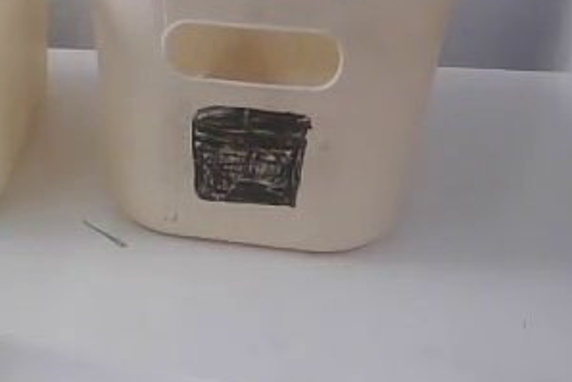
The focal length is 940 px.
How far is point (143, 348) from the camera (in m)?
0.458
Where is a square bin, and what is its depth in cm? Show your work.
Location: (237, 100)
Opposite edges: (98, 49), (436, 61)
Apparent size = sqrt((436 - 98)^2 + (61 - 49)^2) = 338 px
Physical size ≈ 16.9 cm
Depth = focal length * physical size / apparent size = 940 * 16.9 / 338 = 47.0 cm
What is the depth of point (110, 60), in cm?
49.1
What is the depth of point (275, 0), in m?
0.434
